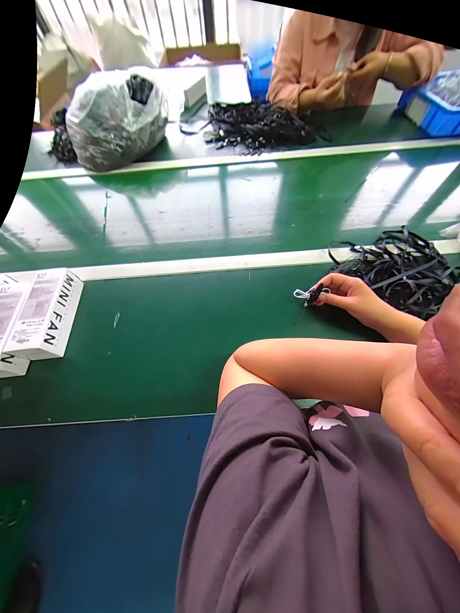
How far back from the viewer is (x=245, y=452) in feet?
0.48

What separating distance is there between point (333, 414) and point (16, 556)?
1.34 metres

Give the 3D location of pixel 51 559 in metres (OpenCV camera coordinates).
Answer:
(-0.679, 0.966, 0.781)

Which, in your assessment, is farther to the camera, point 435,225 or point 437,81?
point 435,225

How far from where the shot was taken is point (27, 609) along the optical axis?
0.71 meters

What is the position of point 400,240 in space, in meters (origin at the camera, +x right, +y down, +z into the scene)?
(0.410, -0.160, 0.494)

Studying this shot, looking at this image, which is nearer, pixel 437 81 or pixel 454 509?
pixel 454 509

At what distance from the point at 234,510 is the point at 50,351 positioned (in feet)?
1.37

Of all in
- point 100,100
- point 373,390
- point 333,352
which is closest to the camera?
point 373,390

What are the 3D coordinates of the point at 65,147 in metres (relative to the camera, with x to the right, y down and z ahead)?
(-0.583, -0.564, 0.725)

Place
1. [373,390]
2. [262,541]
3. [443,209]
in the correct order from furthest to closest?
[443,209] > [373,390] > [262,541]

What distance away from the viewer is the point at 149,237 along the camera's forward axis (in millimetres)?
550

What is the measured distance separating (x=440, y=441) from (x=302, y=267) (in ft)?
1.48

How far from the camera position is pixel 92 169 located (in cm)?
68.7

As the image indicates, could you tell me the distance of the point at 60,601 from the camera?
0.74 m

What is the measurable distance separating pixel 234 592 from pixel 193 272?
45.6 cm

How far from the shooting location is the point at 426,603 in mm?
78

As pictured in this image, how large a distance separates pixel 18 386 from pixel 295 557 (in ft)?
1.69

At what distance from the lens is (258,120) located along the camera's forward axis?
0.75 metres

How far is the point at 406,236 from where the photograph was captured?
48.5 centimetres

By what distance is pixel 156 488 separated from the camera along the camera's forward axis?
89.2 centimetres

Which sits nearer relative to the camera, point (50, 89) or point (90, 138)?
point (90, 138)

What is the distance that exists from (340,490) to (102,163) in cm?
93.9
